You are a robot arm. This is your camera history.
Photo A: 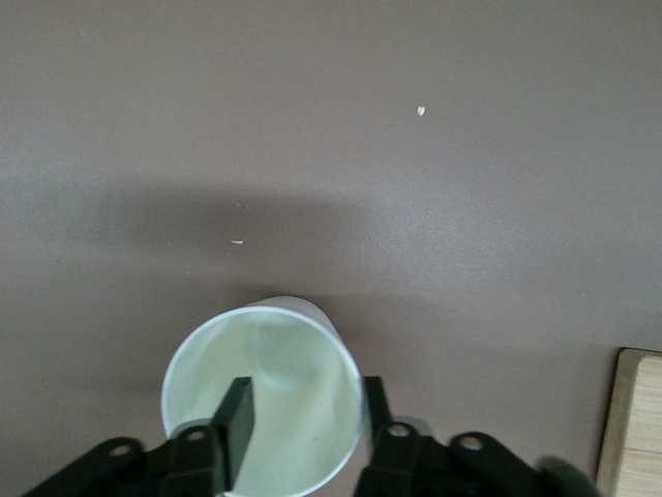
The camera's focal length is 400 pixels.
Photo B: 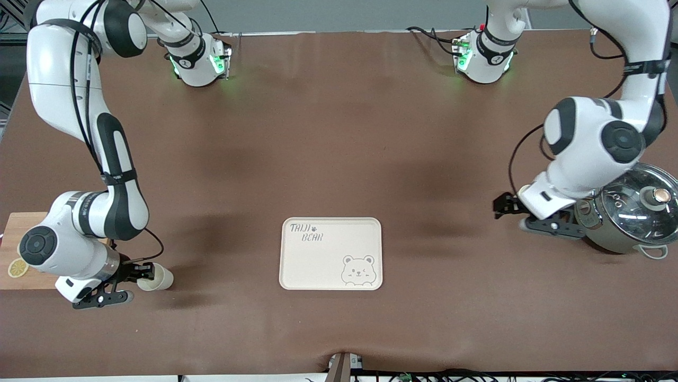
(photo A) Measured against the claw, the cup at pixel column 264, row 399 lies left.
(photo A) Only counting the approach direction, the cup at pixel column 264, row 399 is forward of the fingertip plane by 4.4 centimetres.
